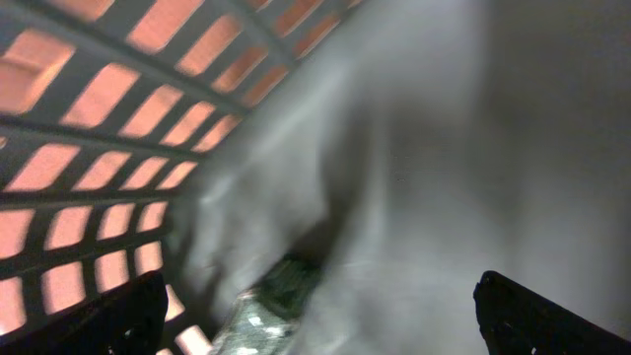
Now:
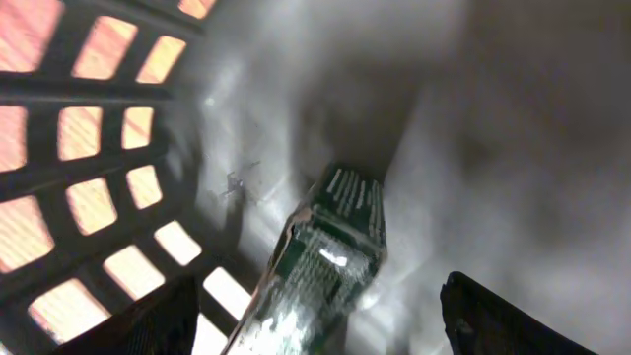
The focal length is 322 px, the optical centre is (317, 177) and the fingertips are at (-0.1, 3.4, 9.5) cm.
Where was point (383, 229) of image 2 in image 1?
[303, 307]
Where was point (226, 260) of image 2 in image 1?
[200, 317]
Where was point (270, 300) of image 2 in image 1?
[225, 347]
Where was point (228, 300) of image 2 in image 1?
[196, 350]
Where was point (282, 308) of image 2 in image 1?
[232, 351]
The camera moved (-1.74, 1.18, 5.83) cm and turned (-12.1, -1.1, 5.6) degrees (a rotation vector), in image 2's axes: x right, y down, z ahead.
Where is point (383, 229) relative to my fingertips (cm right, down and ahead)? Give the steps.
In image 1: (303, 307)
Lens distortion: small
With the camera's turn undone = (303, 307) rotated by (12.1, 1.1, -5.6) degrees = (319, 234)
Shift in x = 319 - 383 = -64 px
Pixels from centre = 319 - 317 = 2 px
Depth = (focal length * move right - pixels from centre * move ahead) / shift = (322 * (-1.74) - 2 * 5.83) / (-64) = (-560.28 - 11.66) / (-64) = -571.94 / (-64) = 8.9 cm
Right of the camera = (x - centre x) * depth / focal length = (383 - 317) * 8.9 / 322 = 1.8 cm
Down from the camera = (y - centre y) * depth / focal length = (229 - 177) * 8.9 / 322 = 1.4 cm
From the fingertips = (right, down, depth) - fingertips = (1.8, 1.4, 8.9) - (-0.1, 3.4, 9.5) = (1.9, -2.0, -0.6) cm
Between the fingers? no
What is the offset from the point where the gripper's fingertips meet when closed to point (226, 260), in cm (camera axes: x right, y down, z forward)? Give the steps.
In image 1: (200, 317)
Lens distortion: small
With the camera's turn undone = (200, 317) rotated by (12.1, 1.1, -5.6) degrees = (225, 251)
Shift in y = 251 - 260 = -9 px, too small to triangulate
Depth by eye ≈ 14.9 cm
Right of the camera = (x - centre x) * depth / focal length = (226 - 317) * 14.9 / 322 = -4.2 cm
Down from the camera = (y - centre y) * depth / focal length = (260 - 177) * 14.9 / 322 = 3.8 cm
From the fingertips = (right, down, depth) - fingertips = (-4.2, 3.8, 14.9) - (-0.1, 3.4, 9.5) = (-4.1, 0.4, 5.4) cm
Between the fingers? no
